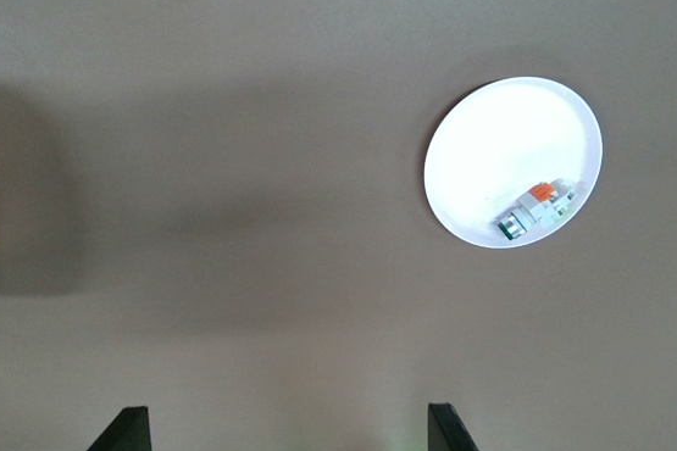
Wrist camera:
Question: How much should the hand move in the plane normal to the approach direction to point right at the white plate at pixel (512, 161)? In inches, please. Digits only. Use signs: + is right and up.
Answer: 8.7, 4.2

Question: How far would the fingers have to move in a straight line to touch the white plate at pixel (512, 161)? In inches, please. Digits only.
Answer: 16.9

